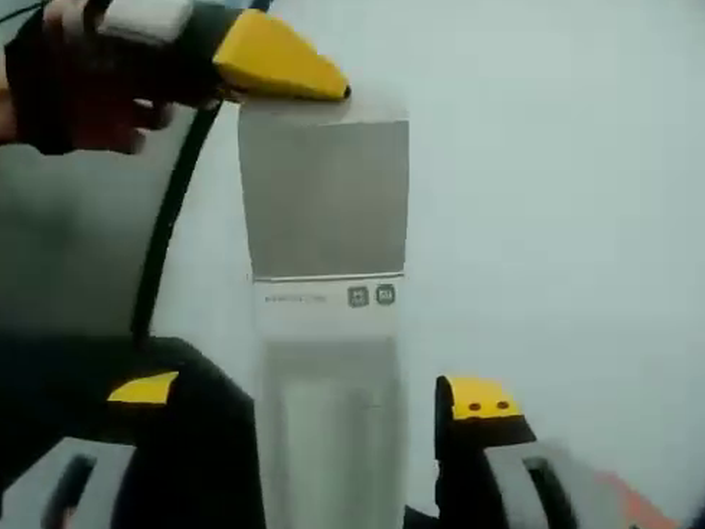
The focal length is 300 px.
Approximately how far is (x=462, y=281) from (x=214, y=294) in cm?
52.8

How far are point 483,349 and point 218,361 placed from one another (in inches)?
21.59

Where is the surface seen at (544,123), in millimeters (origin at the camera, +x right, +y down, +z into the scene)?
(305, -206, 365)

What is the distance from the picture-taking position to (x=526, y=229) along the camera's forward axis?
0.379m

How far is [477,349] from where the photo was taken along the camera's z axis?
39.5cm

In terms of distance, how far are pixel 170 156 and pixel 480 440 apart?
0.910 m

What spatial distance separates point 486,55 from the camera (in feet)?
1.321

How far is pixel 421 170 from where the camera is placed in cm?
45.4

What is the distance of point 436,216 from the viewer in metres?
0.439

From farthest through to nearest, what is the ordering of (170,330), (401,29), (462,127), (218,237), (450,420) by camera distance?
(170,330), (218,237), (401,29), (462,127), (450,420)

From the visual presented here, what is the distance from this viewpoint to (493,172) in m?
0.403

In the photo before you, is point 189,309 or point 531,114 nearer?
point 531,114

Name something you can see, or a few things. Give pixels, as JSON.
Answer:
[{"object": "tall translucent cup", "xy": [325, 326]}]

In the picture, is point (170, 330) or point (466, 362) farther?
point (170, 330)

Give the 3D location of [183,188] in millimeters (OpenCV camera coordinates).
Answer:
(-477, -214, 751)

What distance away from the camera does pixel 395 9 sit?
1.600 ft

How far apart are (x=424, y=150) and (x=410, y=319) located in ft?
0.861

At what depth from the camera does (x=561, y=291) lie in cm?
35.0
